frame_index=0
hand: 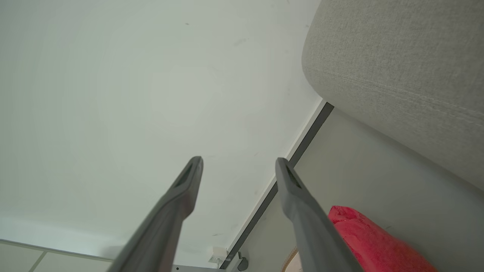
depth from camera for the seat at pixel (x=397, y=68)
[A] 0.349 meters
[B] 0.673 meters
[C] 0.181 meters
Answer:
C
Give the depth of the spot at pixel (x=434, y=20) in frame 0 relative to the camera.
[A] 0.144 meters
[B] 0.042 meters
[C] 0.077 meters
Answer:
A
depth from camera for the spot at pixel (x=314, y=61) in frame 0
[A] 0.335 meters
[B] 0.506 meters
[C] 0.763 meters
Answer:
A
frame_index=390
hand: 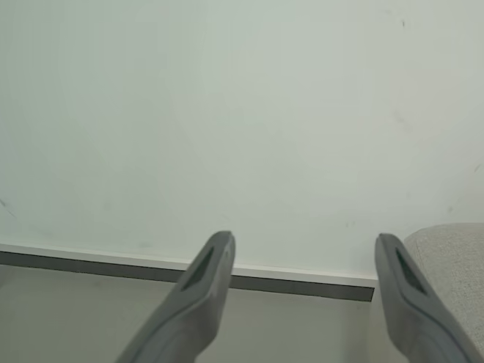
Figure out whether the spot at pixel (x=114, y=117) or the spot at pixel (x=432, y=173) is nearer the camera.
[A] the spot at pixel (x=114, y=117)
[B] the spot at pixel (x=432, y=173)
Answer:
B
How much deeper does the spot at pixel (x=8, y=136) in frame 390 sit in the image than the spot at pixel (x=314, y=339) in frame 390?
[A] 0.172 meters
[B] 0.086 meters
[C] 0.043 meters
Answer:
A
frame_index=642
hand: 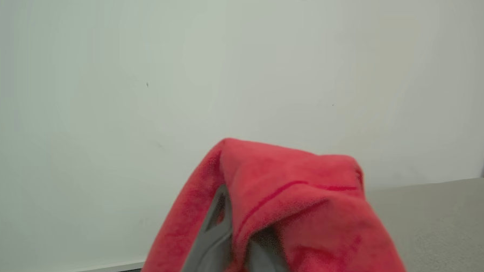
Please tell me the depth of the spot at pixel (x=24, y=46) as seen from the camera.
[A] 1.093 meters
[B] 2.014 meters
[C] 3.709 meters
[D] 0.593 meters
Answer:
D
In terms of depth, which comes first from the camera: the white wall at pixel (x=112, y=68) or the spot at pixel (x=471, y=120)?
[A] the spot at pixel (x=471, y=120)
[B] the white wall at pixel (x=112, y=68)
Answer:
B
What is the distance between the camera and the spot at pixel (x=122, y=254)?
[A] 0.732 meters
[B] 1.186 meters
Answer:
A
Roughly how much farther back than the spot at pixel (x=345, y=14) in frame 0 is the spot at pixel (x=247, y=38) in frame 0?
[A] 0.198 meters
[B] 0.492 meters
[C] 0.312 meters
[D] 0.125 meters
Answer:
C
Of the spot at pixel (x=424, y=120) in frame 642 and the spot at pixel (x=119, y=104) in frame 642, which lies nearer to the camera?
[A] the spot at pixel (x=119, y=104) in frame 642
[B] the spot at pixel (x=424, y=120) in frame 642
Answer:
A
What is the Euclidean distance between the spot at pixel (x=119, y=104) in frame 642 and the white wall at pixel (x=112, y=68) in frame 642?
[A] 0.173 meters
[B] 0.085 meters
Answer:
B
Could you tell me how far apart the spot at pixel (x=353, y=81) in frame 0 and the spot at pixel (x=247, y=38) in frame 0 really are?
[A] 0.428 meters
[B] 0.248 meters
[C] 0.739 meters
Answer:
A
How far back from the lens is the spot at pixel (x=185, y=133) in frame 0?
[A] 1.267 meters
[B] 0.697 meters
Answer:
B
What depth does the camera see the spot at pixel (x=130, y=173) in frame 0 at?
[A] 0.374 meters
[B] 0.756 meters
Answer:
B
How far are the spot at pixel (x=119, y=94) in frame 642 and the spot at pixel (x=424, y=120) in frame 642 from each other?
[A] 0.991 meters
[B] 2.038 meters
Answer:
A
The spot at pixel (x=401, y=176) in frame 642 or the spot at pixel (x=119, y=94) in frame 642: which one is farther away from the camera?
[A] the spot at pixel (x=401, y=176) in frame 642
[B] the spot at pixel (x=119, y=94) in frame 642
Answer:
A
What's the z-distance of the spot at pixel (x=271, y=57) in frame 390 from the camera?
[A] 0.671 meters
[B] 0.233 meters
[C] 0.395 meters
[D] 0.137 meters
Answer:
A
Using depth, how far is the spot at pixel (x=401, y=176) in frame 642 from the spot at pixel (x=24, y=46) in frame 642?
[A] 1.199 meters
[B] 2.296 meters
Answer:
A
